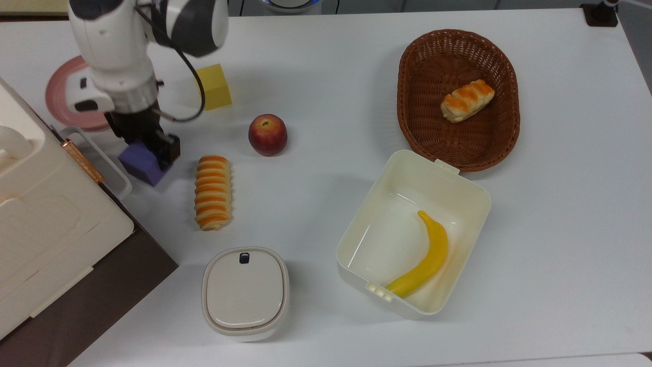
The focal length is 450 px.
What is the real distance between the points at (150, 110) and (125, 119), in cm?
4.0
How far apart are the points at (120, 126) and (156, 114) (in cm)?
5.7
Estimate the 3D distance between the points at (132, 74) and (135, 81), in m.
0.013
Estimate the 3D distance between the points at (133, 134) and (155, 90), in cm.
13.1
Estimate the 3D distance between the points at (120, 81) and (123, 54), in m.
0.050
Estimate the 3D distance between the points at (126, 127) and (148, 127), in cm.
3.3
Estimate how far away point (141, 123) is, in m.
0.717
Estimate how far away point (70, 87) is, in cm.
66.6
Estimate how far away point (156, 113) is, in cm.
73.3
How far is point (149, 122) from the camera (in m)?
0.726
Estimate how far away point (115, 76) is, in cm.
62.6
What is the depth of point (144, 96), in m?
0.675
